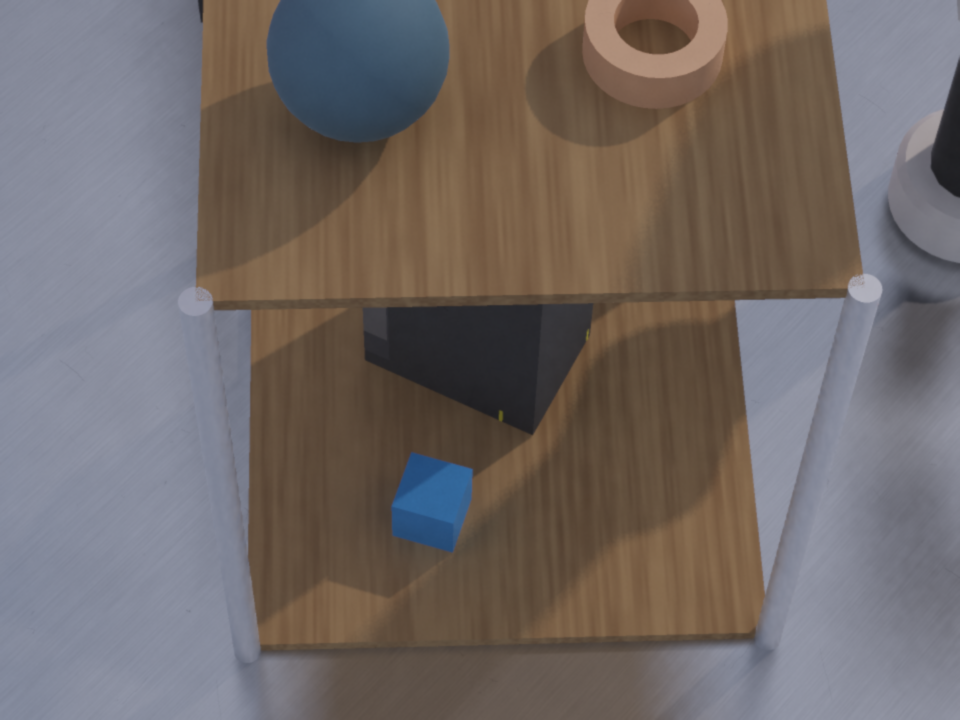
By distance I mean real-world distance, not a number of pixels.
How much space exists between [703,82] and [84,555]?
41.1 cm

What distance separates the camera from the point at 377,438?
1209 mm

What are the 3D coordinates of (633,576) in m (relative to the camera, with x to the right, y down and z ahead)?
(0.072, 0.101, 1.173)

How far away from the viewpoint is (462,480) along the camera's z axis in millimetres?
1164

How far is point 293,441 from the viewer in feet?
3.960

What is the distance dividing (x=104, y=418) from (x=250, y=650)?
0.150 metres

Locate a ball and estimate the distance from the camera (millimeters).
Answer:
(358, 64), 882 millimeters

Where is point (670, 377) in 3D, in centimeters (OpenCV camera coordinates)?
(9.3, 0.9, 122.9)

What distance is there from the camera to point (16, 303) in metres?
1.252

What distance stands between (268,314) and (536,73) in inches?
12.95

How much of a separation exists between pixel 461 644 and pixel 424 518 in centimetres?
6.1

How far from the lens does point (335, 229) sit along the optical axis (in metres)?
0.914

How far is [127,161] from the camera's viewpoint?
4.256 feet

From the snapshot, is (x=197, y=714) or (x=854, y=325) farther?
(x=197, y=714)

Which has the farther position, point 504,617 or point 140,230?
point 140,230

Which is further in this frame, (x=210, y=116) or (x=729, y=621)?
(x=729, y=621)

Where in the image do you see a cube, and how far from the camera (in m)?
[431,502], 1.158 m

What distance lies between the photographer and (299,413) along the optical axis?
121.5cm

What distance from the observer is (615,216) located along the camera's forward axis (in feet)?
3.016
